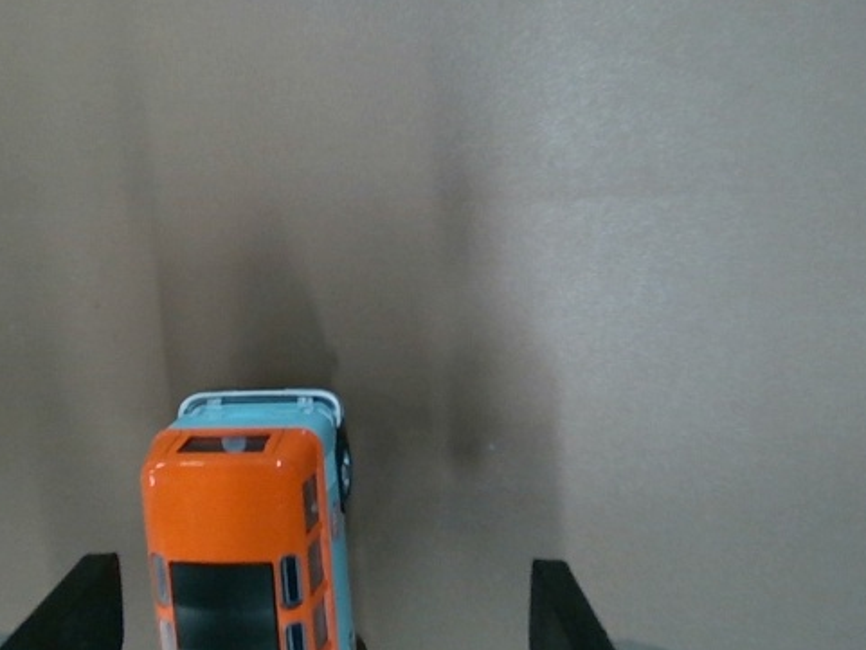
What distance is the bus located at 249,591 from the robot's fingertips? Reply in plain English.
Answer:
The distance separating the bus located at 249,591 from the fingertips is 2.0 centimeters.
